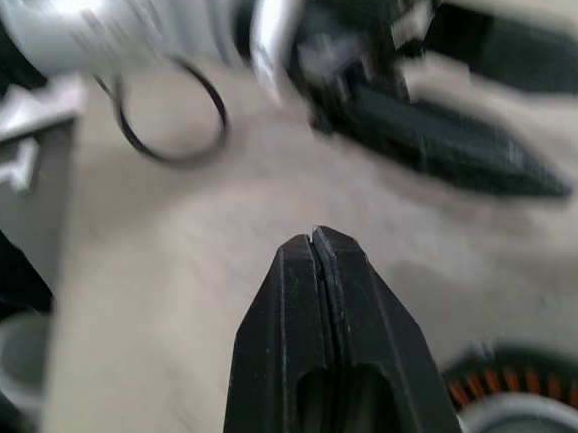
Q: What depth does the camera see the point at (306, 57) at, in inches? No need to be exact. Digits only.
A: 5
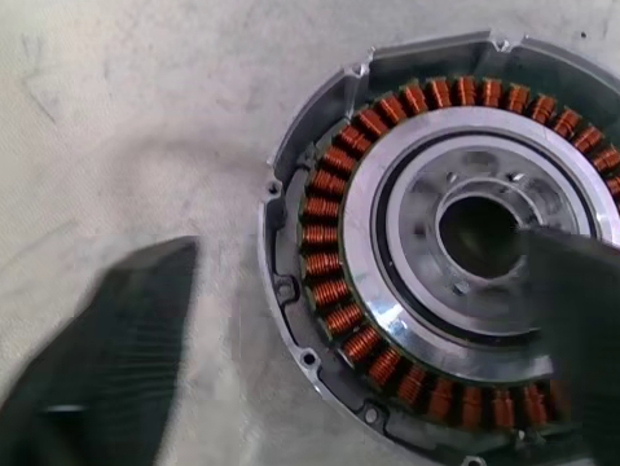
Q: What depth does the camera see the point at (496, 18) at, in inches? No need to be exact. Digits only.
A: 6
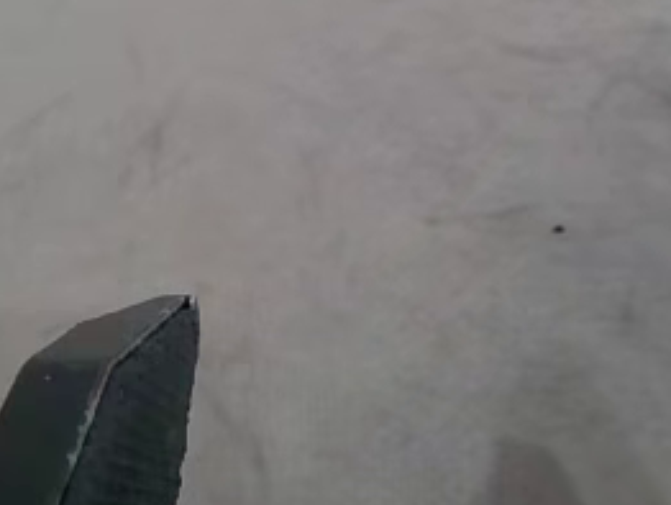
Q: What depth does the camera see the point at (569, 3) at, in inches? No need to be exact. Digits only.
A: 7
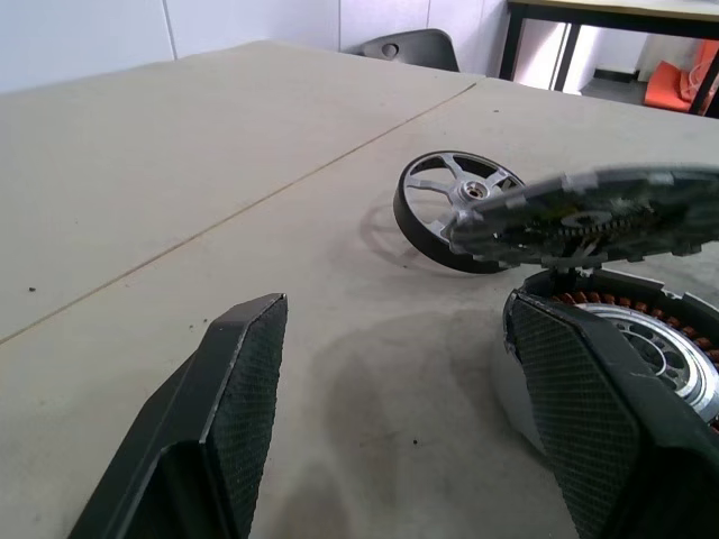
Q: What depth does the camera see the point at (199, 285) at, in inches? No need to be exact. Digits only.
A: 8
